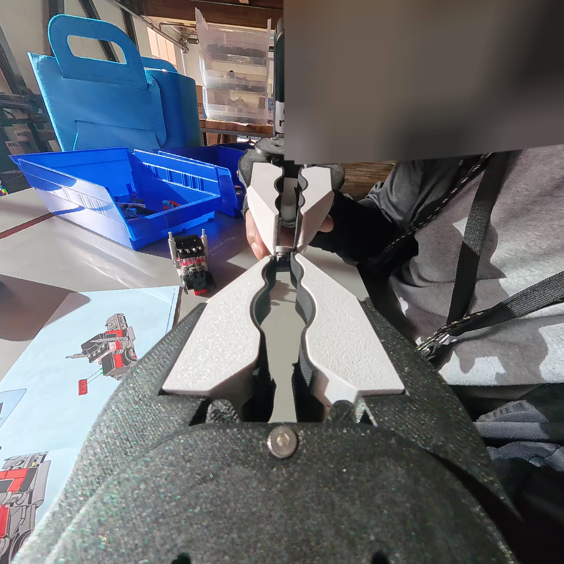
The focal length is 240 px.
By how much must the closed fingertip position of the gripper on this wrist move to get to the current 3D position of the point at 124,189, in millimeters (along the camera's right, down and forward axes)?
(-388, -211, 429)

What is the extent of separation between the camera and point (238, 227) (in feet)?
1.62

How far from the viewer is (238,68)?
149.5 centimetres

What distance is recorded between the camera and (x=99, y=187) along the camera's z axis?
0.32 meters

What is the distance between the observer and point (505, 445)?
0.632 feet

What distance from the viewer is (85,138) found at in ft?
1.98

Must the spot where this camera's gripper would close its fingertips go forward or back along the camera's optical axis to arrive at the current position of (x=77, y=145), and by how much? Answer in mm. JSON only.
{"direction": "forward", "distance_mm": 456}

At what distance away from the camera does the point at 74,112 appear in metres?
0.57

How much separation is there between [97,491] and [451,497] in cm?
6.5

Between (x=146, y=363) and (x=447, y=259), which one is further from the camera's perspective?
(x=447, y=259)

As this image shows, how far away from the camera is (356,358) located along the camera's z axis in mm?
72

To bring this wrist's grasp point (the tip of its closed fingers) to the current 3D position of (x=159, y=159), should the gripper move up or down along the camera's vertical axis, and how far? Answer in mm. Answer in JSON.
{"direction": "up", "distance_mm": 254}

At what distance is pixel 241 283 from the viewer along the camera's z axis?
106 mm

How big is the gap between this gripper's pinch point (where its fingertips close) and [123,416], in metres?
0.11

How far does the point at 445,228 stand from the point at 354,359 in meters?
0.27

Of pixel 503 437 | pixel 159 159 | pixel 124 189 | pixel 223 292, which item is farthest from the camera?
pixel 124 189

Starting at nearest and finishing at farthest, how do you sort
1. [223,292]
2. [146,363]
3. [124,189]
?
[146,363] → [223,292] → [124,189]

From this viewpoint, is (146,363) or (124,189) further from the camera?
(124,189)

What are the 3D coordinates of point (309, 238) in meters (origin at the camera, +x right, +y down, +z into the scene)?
(0.018, -0.028, 0.153)

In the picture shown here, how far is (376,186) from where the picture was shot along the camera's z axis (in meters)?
0.44

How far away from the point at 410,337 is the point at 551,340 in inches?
5.58

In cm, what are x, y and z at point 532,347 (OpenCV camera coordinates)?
(19.5, 5.1, 18.4)

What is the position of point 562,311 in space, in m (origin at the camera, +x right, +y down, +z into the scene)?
(0.199, 0.021, 0.168)

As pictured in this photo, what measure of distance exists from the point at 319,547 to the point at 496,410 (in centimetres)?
26.8

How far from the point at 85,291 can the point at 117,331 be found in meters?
0.10

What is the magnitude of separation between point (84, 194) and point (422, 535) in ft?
1.60
